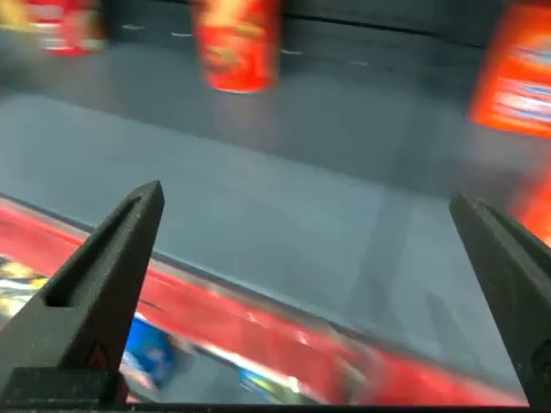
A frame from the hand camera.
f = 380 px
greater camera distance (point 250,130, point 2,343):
point 250,130
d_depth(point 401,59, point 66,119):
6 cm
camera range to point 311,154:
32 cm
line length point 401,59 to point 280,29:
14 cm
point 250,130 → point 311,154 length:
6 cm
